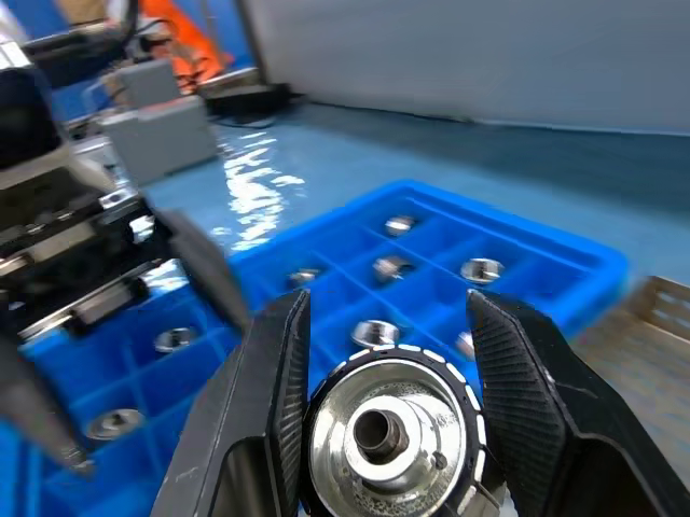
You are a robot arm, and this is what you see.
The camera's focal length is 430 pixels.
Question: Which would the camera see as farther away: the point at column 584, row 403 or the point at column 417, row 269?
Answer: the point at column 417, row 269

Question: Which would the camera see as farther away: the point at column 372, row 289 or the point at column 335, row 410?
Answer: the point at column 372, row 289

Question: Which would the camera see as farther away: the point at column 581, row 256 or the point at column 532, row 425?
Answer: the point at column 581, row 256

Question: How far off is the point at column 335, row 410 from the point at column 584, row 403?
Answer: roughly 0.042 m

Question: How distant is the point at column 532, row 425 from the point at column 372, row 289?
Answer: roughly 0.265 m

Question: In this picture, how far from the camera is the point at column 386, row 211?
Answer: roughly 0.392 m

